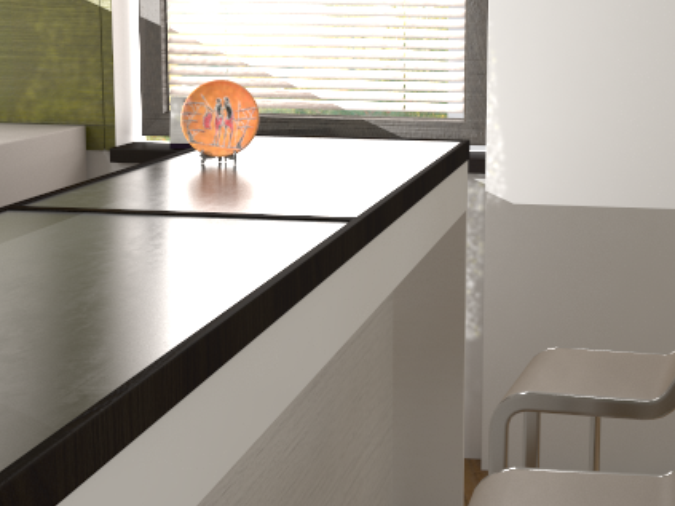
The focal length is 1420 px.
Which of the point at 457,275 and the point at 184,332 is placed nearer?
the point at 184,332

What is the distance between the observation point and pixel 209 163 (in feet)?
11.0

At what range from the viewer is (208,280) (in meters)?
1.99

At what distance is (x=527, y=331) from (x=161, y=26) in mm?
1610

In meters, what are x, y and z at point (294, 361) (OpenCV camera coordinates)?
(-0.06, 0.16, 2.08)

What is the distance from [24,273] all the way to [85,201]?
0.71m

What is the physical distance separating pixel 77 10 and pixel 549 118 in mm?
1596

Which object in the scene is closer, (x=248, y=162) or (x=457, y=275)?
(x=248, y=162)

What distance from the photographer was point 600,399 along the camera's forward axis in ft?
9.11

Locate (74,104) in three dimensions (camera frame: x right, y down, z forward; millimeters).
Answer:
(-863, -491, 4817)

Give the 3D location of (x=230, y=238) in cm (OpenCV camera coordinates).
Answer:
(-17, -2, 233)

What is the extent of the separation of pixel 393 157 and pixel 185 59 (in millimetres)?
1601

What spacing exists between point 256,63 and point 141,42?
393 millimetres

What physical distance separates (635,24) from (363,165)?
1.35 m

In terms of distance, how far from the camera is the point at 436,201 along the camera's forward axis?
11.1 feet

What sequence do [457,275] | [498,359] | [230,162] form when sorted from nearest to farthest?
[230,162]
[457,275]
[498,359]

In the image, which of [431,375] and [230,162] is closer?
[230,162]

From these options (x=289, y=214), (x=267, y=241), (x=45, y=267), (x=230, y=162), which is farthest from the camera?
(x=230, y=162)

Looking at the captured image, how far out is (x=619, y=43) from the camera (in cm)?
428

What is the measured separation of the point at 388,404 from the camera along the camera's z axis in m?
4.01

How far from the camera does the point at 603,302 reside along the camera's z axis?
14.5 ft

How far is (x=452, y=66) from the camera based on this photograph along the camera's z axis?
15.5ft

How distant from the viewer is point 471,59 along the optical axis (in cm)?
466
